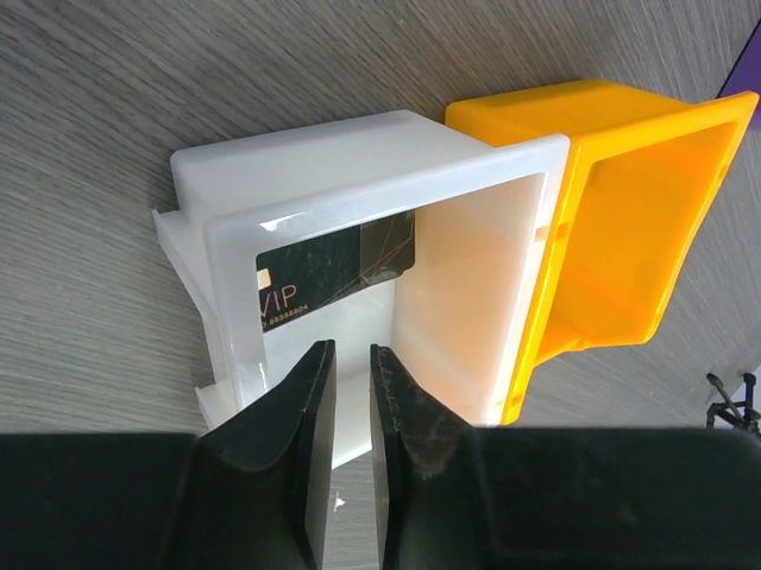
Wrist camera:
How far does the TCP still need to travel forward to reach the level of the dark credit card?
5.8 cm
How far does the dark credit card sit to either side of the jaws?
left 1.3 cm
